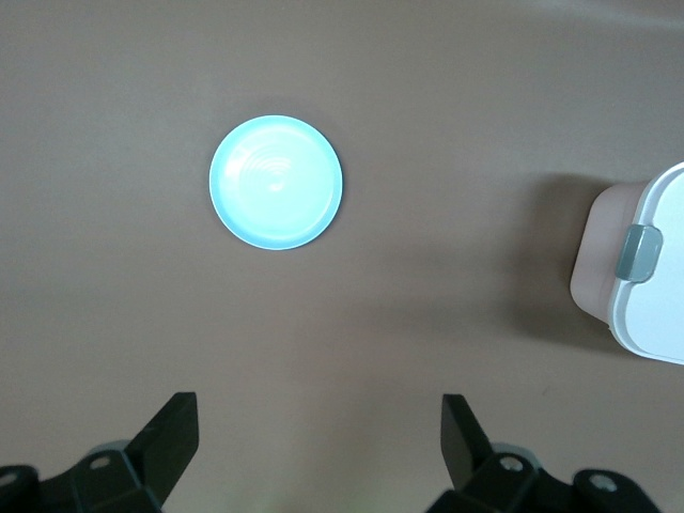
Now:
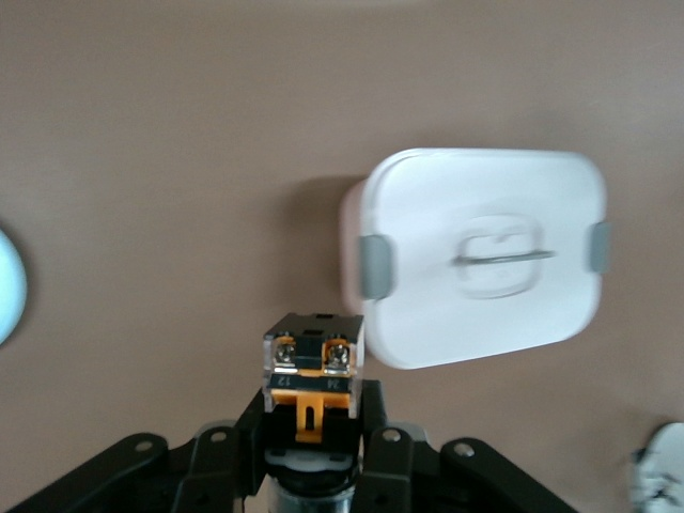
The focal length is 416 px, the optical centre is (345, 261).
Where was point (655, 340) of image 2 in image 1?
out of view
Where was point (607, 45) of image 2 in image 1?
out of view
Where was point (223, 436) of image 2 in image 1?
on the gripper
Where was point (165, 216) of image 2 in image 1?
[447, 176]
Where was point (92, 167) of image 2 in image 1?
[408, 126]
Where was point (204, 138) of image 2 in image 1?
[495, 121]
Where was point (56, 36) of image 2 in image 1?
[416, 26]
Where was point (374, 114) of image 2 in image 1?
[645, 129]
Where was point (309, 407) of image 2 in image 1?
out of view
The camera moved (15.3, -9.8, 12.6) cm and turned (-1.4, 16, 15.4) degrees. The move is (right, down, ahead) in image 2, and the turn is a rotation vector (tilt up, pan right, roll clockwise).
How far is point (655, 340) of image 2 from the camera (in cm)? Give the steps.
Match in image 1: out of view, so can't triangulate
Depth ≈ 83.0 cm
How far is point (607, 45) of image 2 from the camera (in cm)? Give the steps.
Match in image 1: out of view, so can't triangulate
Depth ≈ 68.6 cm
